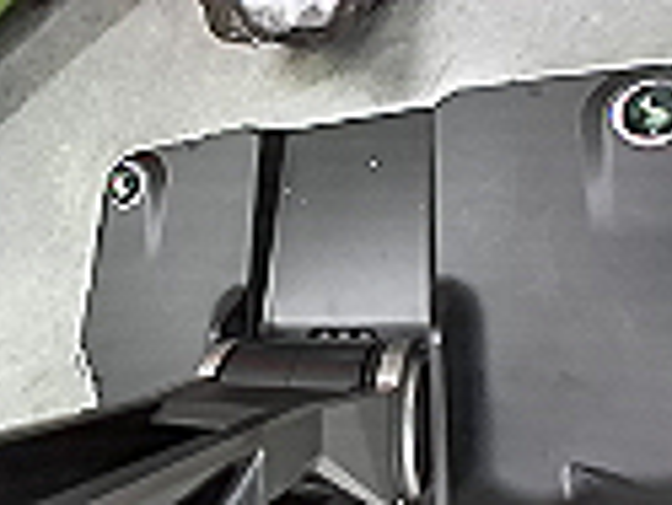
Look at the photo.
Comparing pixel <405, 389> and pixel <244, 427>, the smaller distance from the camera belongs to pixel <244, 427>.
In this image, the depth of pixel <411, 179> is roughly 50.1 centimetres.
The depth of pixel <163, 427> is 28.0 centimetres.
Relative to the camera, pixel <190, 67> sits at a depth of 93.8 centimetres.
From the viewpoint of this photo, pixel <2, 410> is 104.9 centimetres away.
